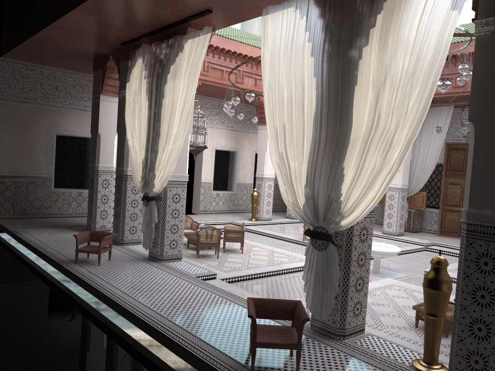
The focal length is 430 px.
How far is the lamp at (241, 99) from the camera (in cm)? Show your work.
Endpoints: (240, 91), (240, 121)
True size ≈ 35.5 cm
Size in the image = 121 − 91 = 30 px
Distance from the camera = focal length × true size / size in the image = 430 × 35.5 / 30 = 508.8 cm
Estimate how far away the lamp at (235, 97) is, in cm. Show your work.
Endpoints: (236, 69), (236, 105)
True size ≈ 32.7 cm
Size in the image = 105 − 69 = 36 px
Distance from the camera = focal length × true size / size in the image = 430 × 32.7 / 36 = 390.6 cm
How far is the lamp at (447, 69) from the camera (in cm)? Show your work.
Endpoints: (448, 55), (451, 85)
True size ≈ 30.0 cm
Size in the image = √((451 − 448)² + (85 − 55)²) = 30 px
Distance from the camera = focal length × true size / size in the image = 430 × 30.0 / 30 = 430.0 cm
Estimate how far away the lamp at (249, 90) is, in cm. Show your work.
Endpoints: (252, 59), (252, 101)
True size ≈ 35.2 cm
Size in the image = 101 − 59 = 42 px
Distance from the camera = focal length × true size / size in the image = 430 × 35.2 / 42 = 360.4 cm
